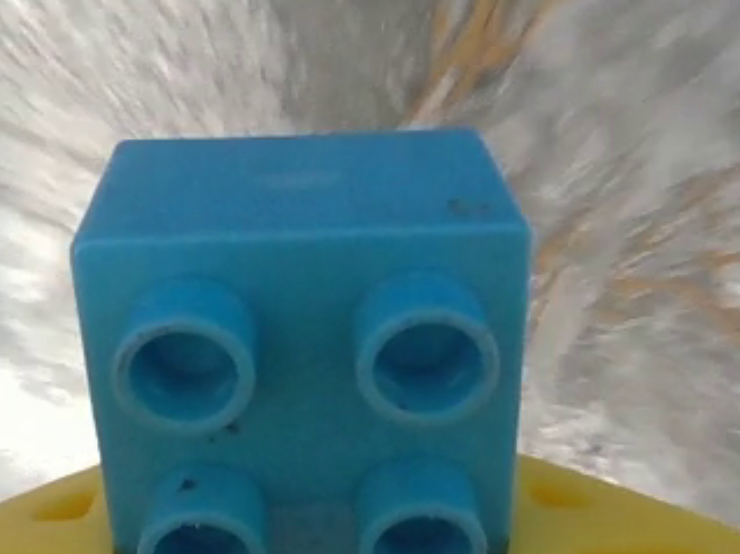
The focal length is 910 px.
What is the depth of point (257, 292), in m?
0.062
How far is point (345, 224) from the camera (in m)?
0.062
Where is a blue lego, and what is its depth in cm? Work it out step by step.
Pixel: (301, 303)
Opposite edges: (96, 423), (515, 423)
Size in the image = 515 − 96 = 419 px
Actual size ≈ 3.0 cm
Distance from the camera = focal length × actual size ÷ size in the image = 910 × 3.0 ÷ 419 = 6.5 cm
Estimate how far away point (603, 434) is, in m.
0.155
